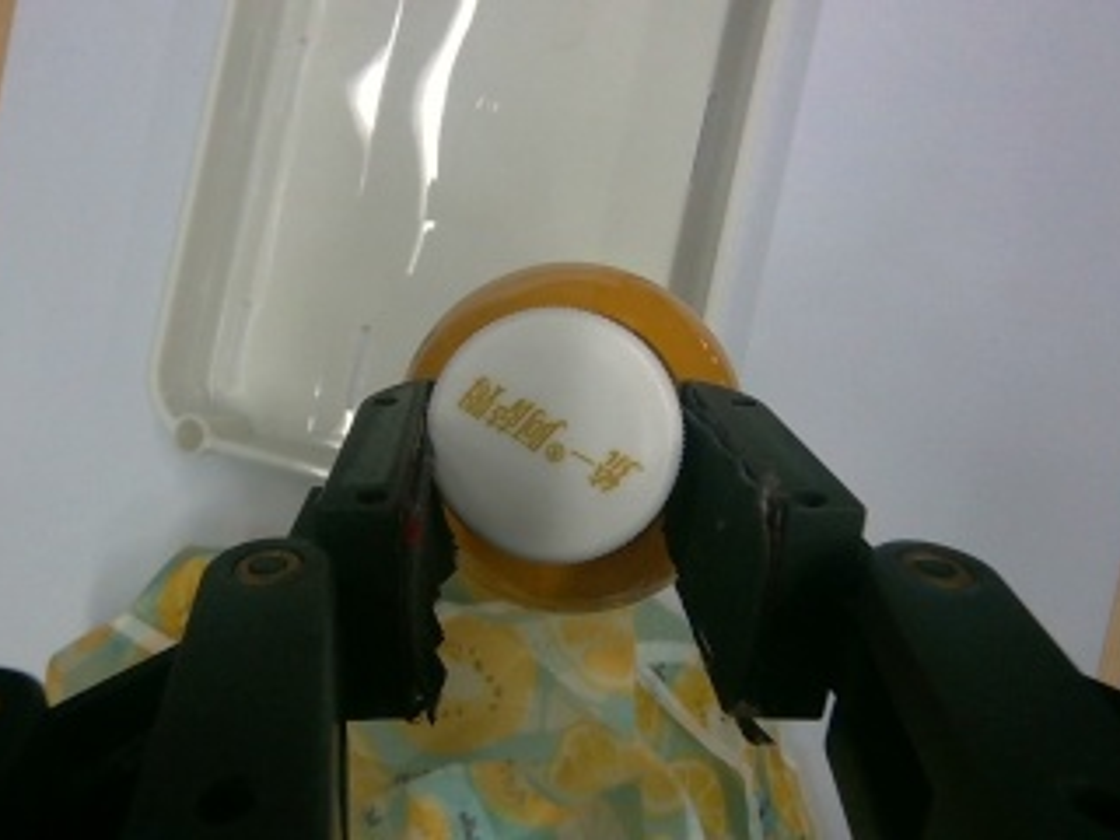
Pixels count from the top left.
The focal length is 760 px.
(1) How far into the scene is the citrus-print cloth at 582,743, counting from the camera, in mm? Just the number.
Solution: 240
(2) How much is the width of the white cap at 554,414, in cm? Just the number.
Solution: 3.1
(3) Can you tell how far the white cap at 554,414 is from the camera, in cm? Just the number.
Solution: 9.4
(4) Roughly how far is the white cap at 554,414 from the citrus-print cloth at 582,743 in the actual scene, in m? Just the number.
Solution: 0.180
